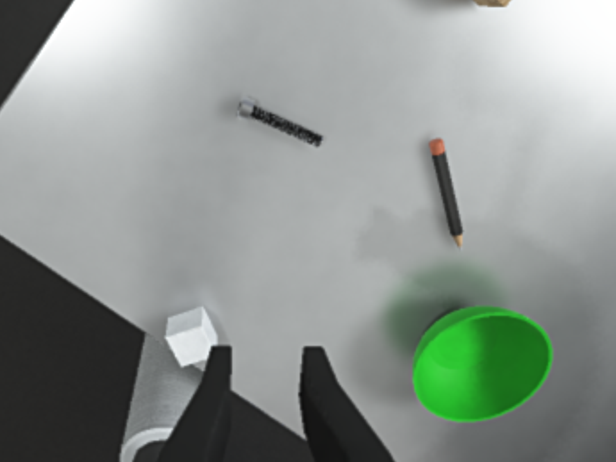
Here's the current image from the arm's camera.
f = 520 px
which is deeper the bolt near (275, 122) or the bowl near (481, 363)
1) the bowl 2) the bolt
1

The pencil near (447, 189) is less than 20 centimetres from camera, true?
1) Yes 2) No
2

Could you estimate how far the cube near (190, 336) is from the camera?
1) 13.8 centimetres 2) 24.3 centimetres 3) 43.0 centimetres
3

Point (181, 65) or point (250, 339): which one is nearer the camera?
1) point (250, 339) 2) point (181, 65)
2

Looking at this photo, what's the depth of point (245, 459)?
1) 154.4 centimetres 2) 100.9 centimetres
1

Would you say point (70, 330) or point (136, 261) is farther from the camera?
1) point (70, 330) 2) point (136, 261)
1

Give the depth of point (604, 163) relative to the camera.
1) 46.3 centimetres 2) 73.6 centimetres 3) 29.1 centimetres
1

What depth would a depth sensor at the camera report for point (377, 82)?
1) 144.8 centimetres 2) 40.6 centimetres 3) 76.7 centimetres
2

